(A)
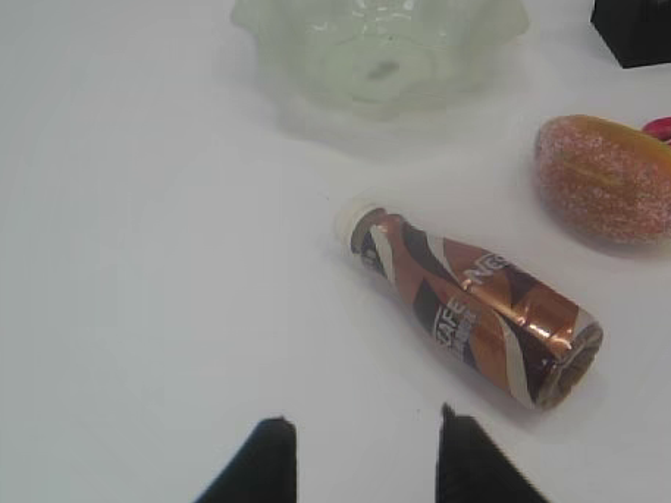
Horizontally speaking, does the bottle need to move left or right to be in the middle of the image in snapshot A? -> left
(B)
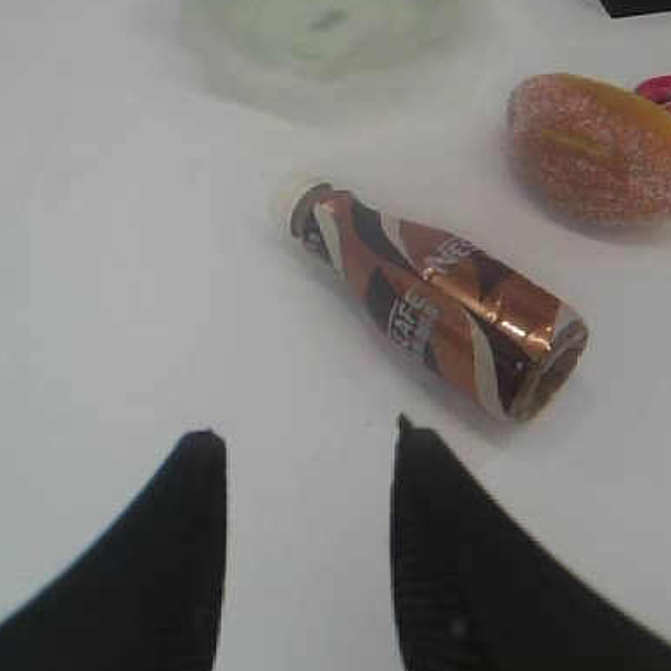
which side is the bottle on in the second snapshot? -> right
